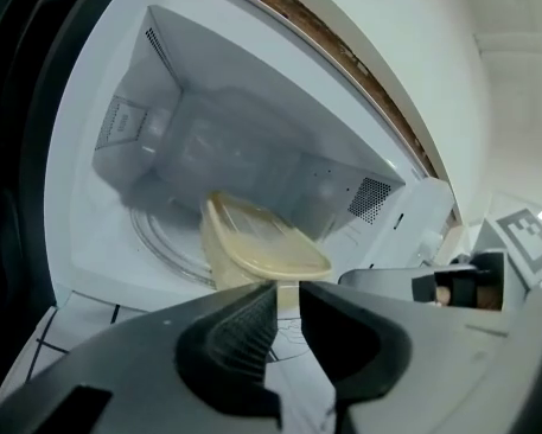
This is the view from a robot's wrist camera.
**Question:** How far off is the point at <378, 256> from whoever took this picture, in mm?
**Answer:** around 223 millimetres

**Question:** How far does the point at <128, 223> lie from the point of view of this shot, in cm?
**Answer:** around 16.1 centimetres

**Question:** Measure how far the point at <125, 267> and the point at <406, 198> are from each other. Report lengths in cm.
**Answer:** around 30.5 centimetres

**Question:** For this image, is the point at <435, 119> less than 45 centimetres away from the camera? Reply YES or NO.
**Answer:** NO

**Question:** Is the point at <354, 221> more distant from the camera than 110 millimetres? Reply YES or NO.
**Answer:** YES

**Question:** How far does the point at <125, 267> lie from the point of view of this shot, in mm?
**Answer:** around 125 millimetres

